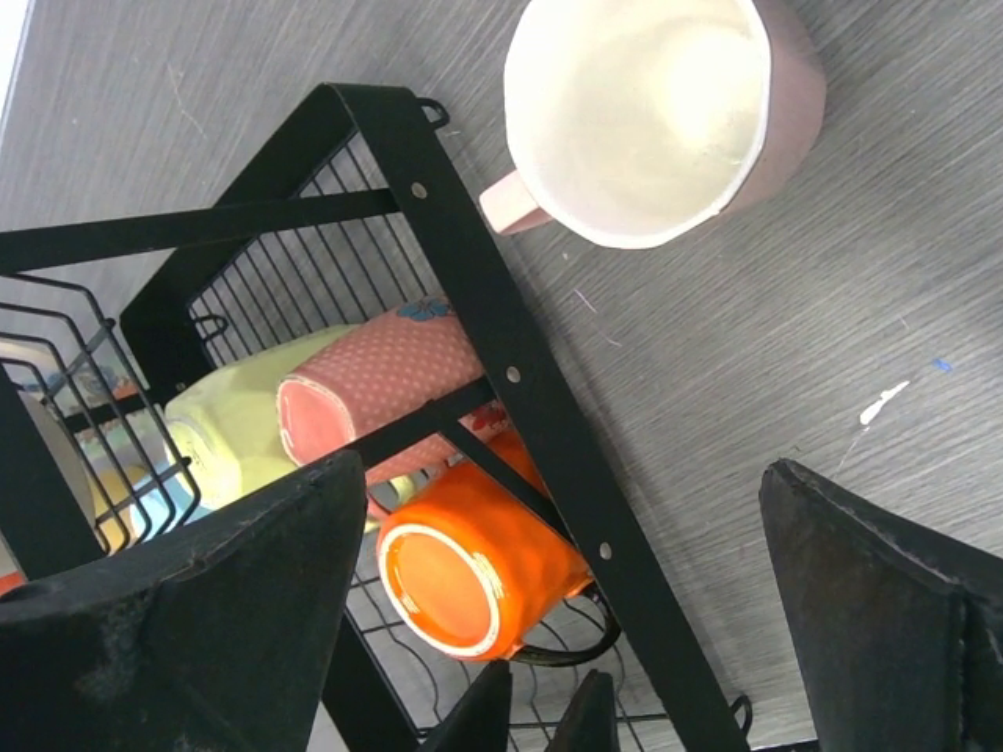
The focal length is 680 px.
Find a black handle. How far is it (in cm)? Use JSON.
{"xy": [539, 657], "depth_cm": 39.7}
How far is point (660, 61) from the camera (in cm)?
26.1
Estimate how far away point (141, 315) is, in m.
0.464
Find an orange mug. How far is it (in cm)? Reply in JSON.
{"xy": [478, 564], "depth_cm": 28.8}
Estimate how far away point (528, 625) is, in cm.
30.7
